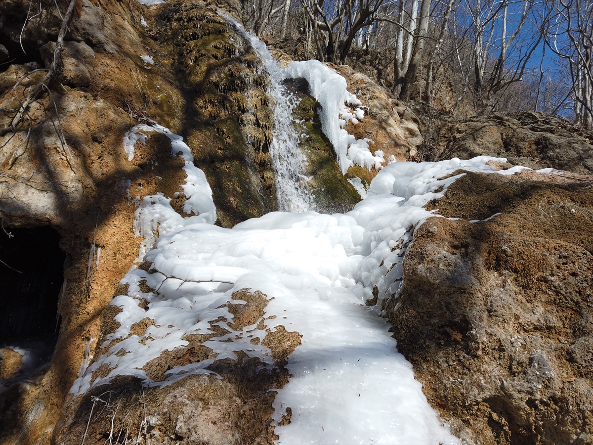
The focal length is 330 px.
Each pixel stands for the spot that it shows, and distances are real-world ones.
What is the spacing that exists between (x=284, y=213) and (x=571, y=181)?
2.74 m

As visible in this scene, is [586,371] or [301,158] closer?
[586,371]

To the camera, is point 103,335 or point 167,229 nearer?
point 103,335

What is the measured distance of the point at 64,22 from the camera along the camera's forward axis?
12.6 feet

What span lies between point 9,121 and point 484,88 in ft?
42.7

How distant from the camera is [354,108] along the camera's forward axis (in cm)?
771

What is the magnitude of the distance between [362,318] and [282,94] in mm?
5961

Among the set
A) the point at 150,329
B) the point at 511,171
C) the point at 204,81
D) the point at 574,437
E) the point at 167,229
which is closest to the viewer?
the point at 574,437

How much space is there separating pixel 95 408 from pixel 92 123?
11.2ft

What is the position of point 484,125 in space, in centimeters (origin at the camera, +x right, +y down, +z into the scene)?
(426, -219, 746)

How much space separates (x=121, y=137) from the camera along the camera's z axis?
4051 millimetres

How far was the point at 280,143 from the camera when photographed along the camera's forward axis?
251 inches

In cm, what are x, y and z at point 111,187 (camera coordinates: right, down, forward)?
(-213, -40, 379)

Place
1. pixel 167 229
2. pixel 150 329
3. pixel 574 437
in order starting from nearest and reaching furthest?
pixel 574 437, pixel 150 329, pixel 167 229

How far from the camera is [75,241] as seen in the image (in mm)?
3422

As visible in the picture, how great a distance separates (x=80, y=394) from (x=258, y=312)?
120cm

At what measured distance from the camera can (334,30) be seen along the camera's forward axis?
12531 millimetres

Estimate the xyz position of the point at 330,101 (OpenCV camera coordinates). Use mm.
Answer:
(764, -2700, 7324)

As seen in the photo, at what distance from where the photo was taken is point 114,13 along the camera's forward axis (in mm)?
5375

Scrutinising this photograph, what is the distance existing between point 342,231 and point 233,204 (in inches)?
84.5

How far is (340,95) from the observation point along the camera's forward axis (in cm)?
751

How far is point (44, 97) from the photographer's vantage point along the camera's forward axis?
3756mm

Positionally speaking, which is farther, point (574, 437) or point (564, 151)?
point (564, 151)
